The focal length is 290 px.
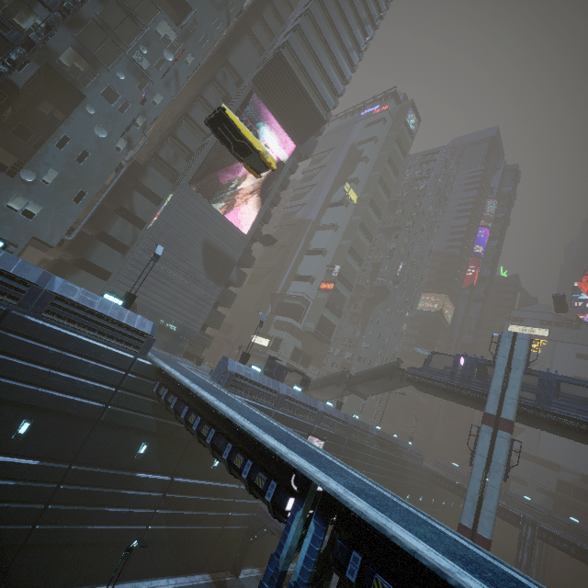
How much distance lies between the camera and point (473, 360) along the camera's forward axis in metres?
29.8

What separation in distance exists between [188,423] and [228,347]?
4645cm

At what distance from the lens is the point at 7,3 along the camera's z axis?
21.1m

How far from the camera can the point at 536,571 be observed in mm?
46281

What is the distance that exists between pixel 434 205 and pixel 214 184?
54.7m

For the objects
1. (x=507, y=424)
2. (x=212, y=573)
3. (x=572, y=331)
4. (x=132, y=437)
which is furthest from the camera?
(x=572, y=331)

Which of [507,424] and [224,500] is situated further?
[507,424]

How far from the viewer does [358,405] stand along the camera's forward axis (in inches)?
2298

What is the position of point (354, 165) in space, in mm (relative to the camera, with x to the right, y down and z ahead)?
(13094, -27886, 63969)

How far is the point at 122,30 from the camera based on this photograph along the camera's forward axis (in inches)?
1019

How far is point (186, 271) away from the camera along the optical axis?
29719mm

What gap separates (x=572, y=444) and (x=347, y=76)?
297 feet

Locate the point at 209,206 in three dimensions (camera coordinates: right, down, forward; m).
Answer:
(-8.82, -9.21, 30.86)

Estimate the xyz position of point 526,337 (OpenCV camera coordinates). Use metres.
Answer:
(21.33, 4.00, 26.92)

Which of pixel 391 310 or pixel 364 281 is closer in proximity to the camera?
pixel 391 310

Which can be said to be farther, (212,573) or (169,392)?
(212,573)

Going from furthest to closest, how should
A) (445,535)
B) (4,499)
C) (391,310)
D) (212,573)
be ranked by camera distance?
(391,310)
(212,573)
(4,499)
(445,535)

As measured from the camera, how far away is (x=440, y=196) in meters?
79.2

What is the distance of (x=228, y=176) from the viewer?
52844 millimetres

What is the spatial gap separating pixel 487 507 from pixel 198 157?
130 ft

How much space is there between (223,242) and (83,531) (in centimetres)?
2498

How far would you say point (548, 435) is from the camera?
71188 millimetres

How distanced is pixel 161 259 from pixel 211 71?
1053 inches
